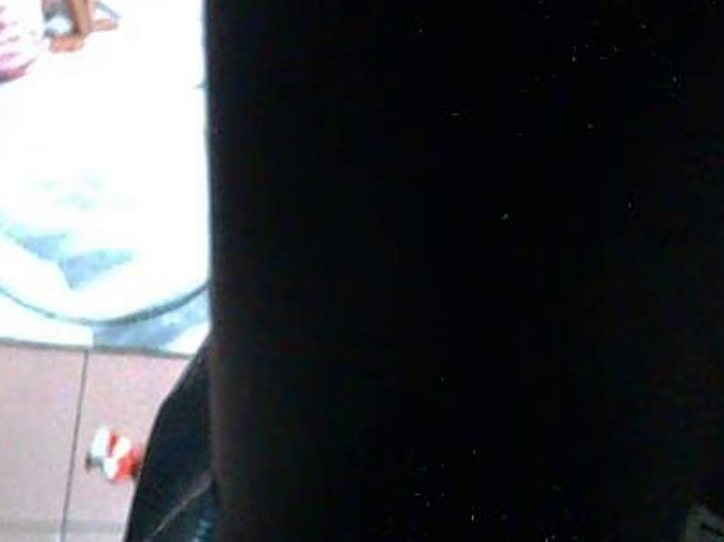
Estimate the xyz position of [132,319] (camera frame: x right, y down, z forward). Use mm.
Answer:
(-339, 72, 1057)

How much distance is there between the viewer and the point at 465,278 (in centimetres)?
6.2

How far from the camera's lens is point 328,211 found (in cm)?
6.0

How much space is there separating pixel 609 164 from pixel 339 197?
0.070 feet

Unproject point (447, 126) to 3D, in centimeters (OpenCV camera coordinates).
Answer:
(0.7, -1.2, 5.9)

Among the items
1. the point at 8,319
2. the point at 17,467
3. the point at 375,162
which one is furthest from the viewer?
the point at 8,319

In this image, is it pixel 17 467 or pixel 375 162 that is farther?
pixel 17 467

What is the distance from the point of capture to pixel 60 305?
1034 millimetres

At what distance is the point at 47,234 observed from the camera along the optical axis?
3.703ft

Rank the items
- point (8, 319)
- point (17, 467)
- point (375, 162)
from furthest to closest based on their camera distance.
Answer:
point (8, 319)
point (17, 467)
point (375, 162)

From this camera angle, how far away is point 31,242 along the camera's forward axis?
1104 millimetres

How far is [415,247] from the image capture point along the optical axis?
0.061 metres

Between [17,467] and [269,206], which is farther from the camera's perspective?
[17,467]

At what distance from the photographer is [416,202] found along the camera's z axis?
0.197 feet

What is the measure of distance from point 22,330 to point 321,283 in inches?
40.61

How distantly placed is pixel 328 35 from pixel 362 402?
3.3 cm

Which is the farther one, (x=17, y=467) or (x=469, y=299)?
(x=17, y=467)

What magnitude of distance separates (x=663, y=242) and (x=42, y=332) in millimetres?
1045

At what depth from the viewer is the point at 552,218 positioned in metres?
0.061

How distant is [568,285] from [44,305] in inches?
42.36

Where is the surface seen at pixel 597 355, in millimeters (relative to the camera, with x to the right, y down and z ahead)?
(19, 7, 64)

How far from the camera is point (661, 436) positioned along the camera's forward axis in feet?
0.222
